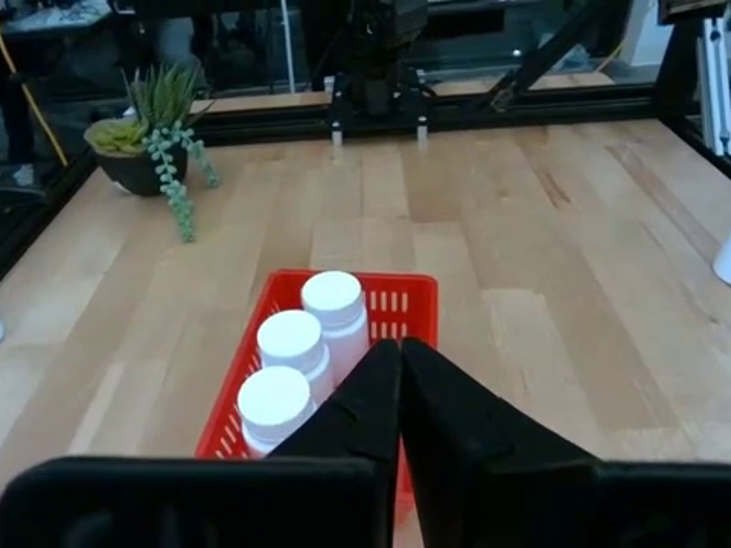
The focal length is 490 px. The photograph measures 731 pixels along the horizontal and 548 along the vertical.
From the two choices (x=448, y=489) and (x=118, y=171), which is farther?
(x=118, y=171)

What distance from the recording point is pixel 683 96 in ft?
1.987

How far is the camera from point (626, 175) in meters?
0.525

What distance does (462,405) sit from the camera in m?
0.074

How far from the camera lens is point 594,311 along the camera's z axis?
0.377m

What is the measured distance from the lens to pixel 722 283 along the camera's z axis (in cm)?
39.3

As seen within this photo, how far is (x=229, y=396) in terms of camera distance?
0.265m

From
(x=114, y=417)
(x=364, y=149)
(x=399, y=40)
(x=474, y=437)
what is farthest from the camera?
(x=364, y=149)

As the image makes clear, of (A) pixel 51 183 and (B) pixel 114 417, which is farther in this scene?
(A) pixel 51 183

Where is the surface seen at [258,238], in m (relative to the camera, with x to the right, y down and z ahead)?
(-0.104, -0.034, 0.473)

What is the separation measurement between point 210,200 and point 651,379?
438 mm

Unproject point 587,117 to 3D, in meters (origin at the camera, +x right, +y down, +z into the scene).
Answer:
(0.278, -0.196, 0.629)

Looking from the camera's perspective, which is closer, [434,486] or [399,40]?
[434,486]

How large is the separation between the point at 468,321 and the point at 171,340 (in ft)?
0.746

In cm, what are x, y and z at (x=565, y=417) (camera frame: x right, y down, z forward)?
(12.4, 9.0, 31.0)

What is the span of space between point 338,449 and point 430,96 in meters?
0.645

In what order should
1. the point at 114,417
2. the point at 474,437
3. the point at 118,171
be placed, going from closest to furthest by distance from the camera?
the point at 474,437
the point at 114,417
the point at 118,171

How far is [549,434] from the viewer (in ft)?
0.215

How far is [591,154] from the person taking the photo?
1.853ft

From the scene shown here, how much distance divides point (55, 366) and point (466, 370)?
0.992ft

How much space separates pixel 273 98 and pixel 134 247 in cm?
36.0

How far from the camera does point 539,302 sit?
1.268 ft

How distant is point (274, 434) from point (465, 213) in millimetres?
318
